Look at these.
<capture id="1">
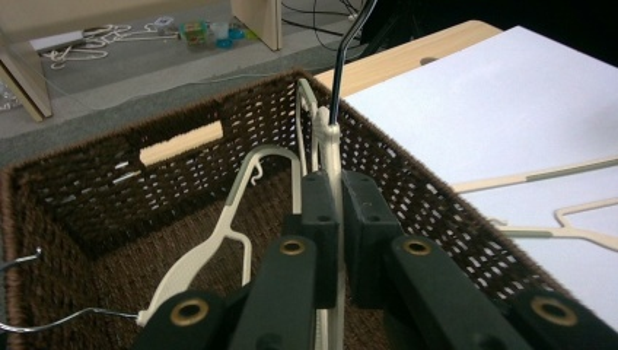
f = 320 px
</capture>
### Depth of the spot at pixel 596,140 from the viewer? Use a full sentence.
Seen from the camera, the spot at pixel 596,140 lies at a depth of 0.447 m.

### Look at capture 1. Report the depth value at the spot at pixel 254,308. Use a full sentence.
From where the picture was taken, the spot at pixel 254,308 is about 0.055 m away.

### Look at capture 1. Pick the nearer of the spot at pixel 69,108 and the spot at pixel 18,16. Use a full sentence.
Of the spot at pixel 69,108 and the spot at pixel 18,16, the camera is closer to the spot at pixel 18,16.

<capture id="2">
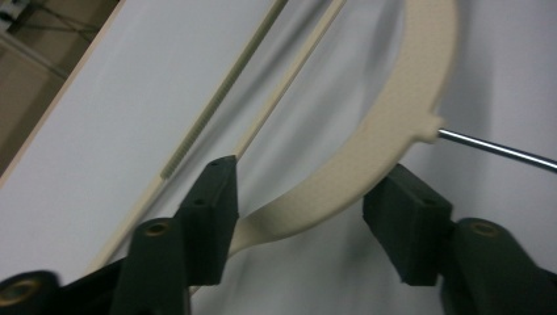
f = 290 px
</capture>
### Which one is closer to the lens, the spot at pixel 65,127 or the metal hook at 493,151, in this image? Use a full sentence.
Of the metal hook at 493,151 and the spot at pixel 65,127, the one nearer the lens is the metal hook at 493,151.

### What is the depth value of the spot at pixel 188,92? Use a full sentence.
In this image, the depth of the spot at pixel 188,92 is roughly 0.221 m.

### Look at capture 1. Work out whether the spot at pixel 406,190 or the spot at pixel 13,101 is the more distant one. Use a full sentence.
Checking the spot at pixel 406,190 against the spot at pixel 13,101, the farther from the camera turns out to be the spot at pixel 13,101.

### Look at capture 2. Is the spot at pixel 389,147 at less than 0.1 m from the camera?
Yes.

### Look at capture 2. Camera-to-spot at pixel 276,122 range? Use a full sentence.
Looking through the camera, the spot at pixel 276,122 is about 0.165 m away.

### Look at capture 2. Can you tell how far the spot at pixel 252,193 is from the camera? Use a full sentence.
The spot at pixel 252,193 sits 0.151 m from the camera.

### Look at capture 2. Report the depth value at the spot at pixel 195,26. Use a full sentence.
The z-distance from the camera to the spot at pixel 195,26 is 0.263 m.

